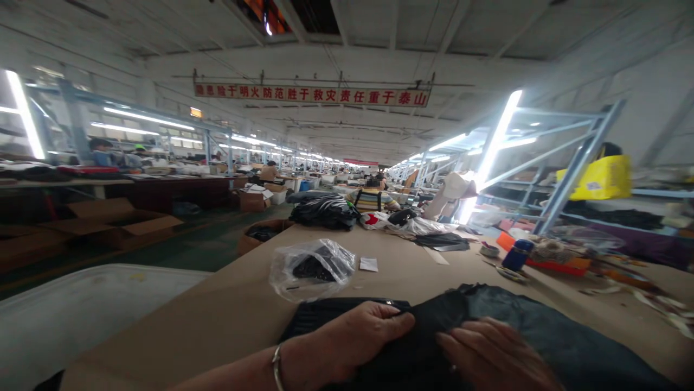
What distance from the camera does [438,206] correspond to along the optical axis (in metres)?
1.344

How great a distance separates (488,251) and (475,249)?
0.236 ft

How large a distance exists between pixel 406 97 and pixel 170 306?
7.692 metres

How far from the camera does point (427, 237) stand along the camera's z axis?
1.087 m

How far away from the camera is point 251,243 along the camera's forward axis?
44.19 inches

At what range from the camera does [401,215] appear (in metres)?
1.172

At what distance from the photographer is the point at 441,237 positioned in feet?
3.698

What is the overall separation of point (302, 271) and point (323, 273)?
0.077 metres

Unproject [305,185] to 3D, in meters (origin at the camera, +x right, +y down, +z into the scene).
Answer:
(-1.870, -0.729, 7.431)

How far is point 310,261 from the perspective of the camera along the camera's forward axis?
2.283 feet

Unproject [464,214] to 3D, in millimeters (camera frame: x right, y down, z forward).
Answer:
(900, 172, 1321)

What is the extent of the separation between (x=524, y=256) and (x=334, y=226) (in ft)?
3.240

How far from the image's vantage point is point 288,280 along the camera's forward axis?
541mm

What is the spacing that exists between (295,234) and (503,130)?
159.6 cm

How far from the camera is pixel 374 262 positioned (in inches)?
29.14

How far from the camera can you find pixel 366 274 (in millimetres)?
653

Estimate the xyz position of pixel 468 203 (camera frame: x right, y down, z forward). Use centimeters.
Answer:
(88.5, 5.3, 125.6)
